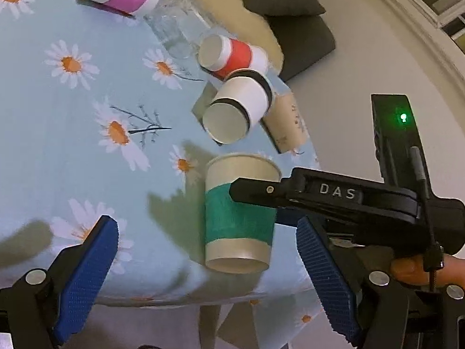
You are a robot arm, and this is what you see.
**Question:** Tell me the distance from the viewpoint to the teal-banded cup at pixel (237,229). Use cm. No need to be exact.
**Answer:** It's 22 cm away.

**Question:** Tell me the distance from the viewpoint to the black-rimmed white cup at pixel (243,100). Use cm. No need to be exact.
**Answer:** It's 32 cm away.

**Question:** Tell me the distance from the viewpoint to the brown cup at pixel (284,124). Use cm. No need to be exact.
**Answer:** It's 45 cm away.

